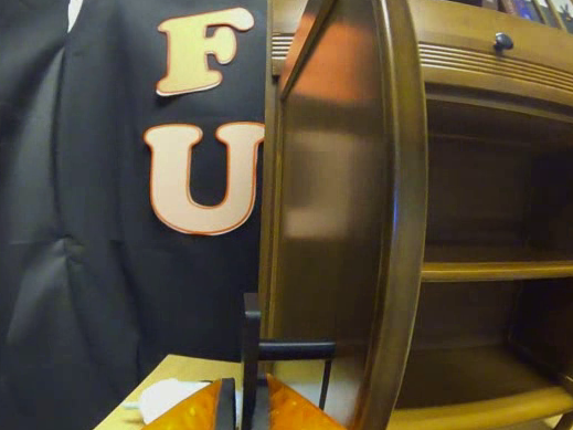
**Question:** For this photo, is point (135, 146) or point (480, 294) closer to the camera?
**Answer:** Point (480, 294)

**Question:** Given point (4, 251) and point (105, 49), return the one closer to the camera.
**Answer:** Point (4, 251)

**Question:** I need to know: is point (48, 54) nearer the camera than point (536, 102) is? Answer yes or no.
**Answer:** No

